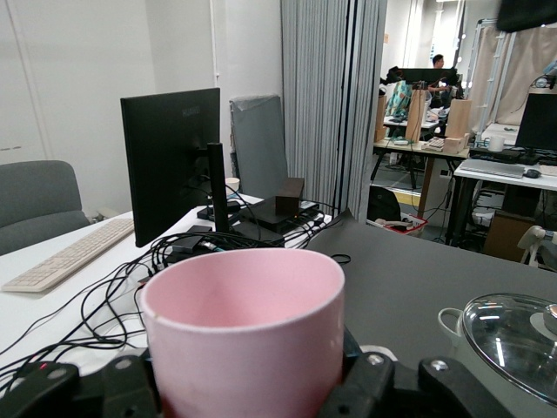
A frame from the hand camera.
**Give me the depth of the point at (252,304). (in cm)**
16 cm.

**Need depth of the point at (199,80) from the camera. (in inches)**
88 in.

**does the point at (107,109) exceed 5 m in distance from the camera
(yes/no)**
No.

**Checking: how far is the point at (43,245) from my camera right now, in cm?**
107 cm.

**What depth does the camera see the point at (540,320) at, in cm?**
49 cm.

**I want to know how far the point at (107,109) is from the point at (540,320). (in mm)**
2486 mm.

